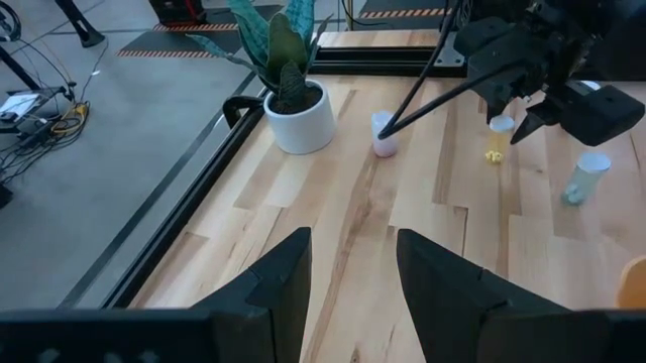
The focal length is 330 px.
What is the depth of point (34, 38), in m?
3.566
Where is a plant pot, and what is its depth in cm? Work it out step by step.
Location: (304, 129)
Opposite edges: (272, 130), (331, 108)
Size in the image = √((331 − 272)² + (130 − 108)²) = 63 px
Real size ≈ 9.3 cm
Depth = focal length × real size ÷ size in the image = 330 × 9.3 ÷ 63 = 48.7 cm
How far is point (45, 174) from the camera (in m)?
2.058
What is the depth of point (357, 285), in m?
0.351
